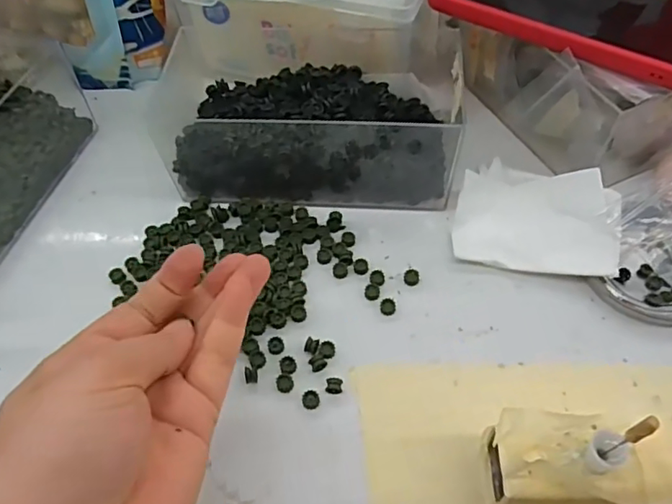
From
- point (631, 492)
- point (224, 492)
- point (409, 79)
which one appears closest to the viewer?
point (631, 492)

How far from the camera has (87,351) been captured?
8.07 inches

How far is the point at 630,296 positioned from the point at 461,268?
9.3cm

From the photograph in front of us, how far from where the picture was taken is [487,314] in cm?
30.3

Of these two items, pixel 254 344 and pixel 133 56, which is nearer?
pixel 254 344

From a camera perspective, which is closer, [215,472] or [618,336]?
[215,472]

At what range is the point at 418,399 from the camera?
10.85 inches

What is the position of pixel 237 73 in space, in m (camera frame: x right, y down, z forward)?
(-0.075, -0.136, 0.417)

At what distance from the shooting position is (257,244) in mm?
333

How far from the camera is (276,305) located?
305mm

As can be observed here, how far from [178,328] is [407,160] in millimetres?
201

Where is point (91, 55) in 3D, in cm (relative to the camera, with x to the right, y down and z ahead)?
(-18.1, -14.5, 40.7)

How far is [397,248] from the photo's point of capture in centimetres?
33.1

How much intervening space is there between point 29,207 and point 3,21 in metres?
0.18

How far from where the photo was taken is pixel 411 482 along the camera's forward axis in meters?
0.25

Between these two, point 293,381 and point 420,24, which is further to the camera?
point 420,24

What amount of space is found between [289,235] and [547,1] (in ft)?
0.81

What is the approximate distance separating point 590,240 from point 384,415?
0.495 ft

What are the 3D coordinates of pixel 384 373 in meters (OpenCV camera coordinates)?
(0.025, 0.063, 0.285)

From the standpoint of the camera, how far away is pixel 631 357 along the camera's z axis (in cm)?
28.4

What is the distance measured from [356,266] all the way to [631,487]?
169mm

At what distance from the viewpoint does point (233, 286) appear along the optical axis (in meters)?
0.23

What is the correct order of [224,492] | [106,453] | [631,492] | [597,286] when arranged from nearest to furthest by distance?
1. [106,453]
2. [631,492]
3. [224,492]
4. [597,286]
